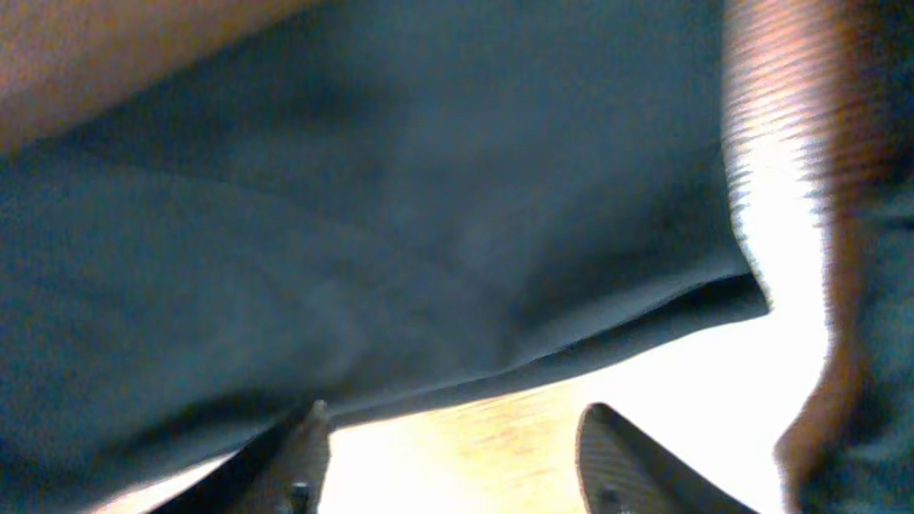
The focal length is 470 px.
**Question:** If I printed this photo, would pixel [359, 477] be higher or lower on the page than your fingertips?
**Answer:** lower

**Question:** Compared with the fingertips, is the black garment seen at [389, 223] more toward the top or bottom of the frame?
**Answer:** top

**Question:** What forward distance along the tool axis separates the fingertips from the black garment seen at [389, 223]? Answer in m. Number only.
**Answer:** 0.09

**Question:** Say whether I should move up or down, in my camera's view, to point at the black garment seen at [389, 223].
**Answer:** up

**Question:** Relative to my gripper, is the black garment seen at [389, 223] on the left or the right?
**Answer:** left

